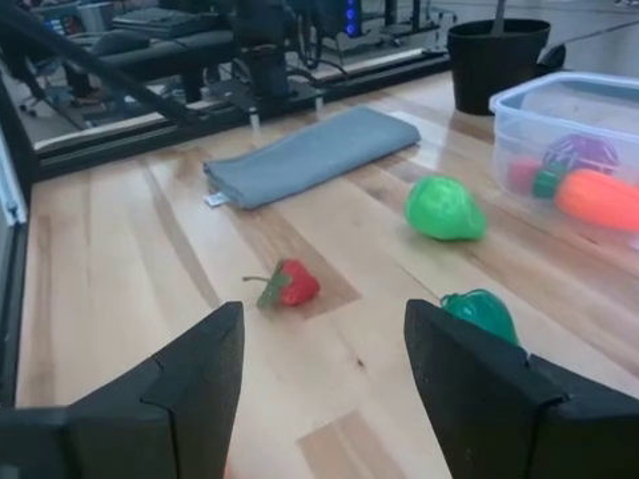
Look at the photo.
[request] quick q: the strawberry at pixel (286,285) farther from cam than point (197,217)? True or false?
[reply] false
[request] Is point (369,115) farther from the camera than point (124,55), or is it the other way around? Tell me briefly.
[reply] Seen from the camera, of point (369,115) and point (124,55) the further one is point (124,55).
[request] Which is farther out, point (185,414) or point (320,437)? Tell me briefly.
[reply] Of point (185,414) and point (320,437), the more distant from the viewpoint is point (320,437).
[request] how much farther is point (250,228) compared to point (183,317)
Use mm. Tell me briefly.
[reply] Taking point (183,317) as the reference, point (250,228) is farther away by 92 millimeters.
[request] I'm wondering how far point (185,414) is from the strawberry at pixel (286,285). Use mm. Tell me briefly.
[reply] The distance separating the strawberry at pixel (286,285) and point (185,414) is roughly 229 millimeters.
